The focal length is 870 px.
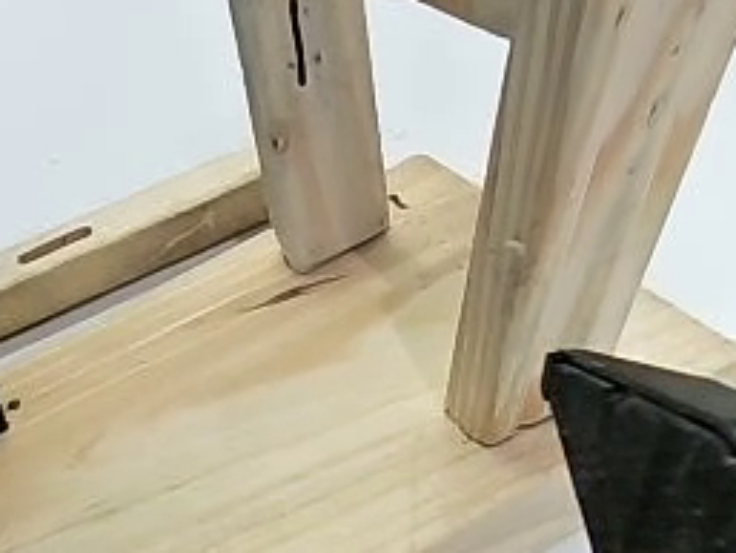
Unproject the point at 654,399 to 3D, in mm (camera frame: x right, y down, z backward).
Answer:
(25, 11, -85)

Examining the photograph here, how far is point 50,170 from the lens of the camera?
42.2 cm

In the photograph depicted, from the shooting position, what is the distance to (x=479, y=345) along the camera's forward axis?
7.70 inches

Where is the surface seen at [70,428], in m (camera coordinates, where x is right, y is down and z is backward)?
(-0.085, 0.044, -0.239)

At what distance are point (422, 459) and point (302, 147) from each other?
3.90 inches

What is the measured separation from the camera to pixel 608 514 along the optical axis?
91mm

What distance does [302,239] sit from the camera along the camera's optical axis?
10.81 inches

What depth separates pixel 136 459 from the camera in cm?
22.6

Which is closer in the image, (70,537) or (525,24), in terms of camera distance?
(525,24)

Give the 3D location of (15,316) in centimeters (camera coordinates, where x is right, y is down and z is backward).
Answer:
(-13.4, 1.5, -31.6)

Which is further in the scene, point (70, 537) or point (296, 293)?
point (296, 293)

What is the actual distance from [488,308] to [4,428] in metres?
0.147

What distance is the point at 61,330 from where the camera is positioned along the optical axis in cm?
31.6

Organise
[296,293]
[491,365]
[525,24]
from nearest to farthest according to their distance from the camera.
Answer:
[525,24] < [491,365] < [296,293]

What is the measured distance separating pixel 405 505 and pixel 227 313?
0.311 feet

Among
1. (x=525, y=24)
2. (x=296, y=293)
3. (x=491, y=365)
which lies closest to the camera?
(x=525, y=24)

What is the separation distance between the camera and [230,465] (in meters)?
0.219

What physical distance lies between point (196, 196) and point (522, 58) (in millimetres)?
209

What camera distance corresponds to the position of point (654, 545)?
8.2 cm

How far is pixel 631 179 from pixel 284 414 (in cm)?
10.8

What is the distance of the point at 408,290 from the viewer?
26.3 centimetres

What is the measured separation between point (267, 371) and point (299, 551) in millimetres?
62
